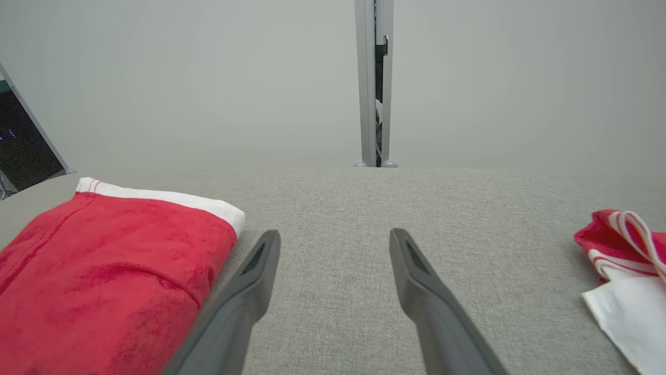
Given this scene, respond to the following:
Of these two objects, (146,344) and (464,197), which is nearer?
(146,344)

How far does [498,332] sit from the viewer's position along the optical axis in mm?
158

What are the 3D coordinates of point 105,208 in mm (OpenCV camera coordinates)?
(-180, 16, 209)

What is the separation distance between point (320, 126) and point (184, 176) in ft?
1.110

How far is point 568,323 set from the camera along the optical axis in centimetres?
15.9

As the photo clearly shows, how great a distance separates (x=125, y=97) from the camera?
0.714 meters

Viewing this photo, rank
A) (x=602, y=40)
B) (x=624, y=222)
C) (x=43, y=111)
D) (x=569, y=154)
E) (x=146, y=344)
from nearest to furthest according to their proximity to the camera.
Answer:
(x=146, y=344) → (x=624, y=222) → (x=602, y=40) → (x=569, y=154) → (x=43, y=111)

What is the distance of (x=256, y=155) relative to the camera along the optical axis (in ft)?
2.406

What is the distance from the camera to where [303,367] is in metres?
0.149

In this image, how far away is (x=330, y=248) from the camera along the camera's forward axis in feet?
0.760

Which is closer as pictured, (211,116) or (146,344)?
(146,344)

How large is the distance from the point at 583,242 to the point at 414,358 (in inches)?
6.11

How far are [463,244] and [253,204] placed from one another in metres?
0.216

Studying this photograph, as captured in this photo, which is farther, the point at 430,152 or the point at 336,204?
the point at 430,152

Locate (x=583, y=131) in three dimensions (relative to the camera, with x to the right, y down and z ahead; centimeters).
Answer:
(51.0, -11.5, 55.4)

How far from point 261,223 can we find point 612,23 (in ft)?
2.175

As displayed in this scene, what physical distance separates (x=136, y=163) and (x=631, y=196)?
42.08 inches

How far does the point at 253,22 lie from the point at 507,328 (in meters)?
0.651

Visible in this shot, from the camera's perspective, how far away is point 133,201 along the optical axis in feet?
0.710

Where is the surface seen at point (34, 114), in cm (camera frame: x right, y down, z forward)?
(-89.8, -22.1, 79.2)

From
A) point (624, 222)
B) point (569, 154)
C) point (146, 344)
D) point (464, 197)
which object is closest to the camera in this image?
point (146, 344)

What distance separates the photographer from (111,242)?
0.608 ft

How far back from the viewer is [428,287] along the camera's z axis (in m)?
0.076
